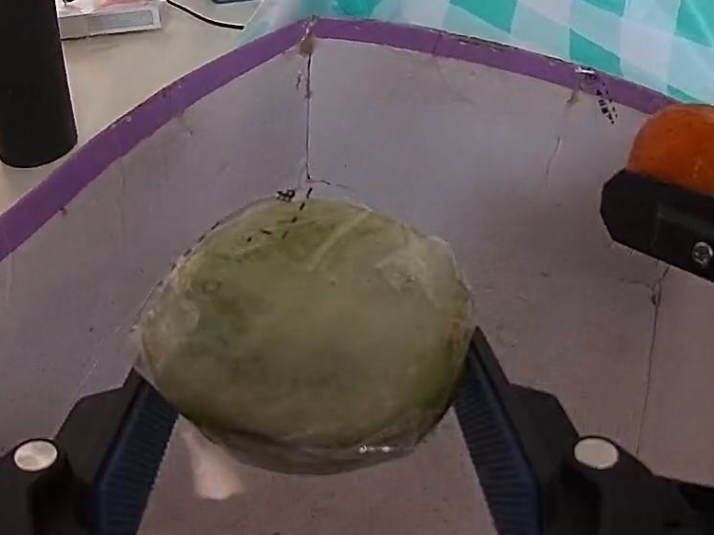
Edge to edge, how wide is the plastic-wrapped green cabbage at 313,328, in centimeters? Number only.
5.7
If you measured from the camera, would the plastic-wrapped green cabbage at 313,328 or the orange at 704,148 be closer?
plastic-wrapped green cabbage
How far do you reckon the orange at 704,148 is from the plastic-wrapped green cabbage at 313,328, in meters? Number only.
0.103
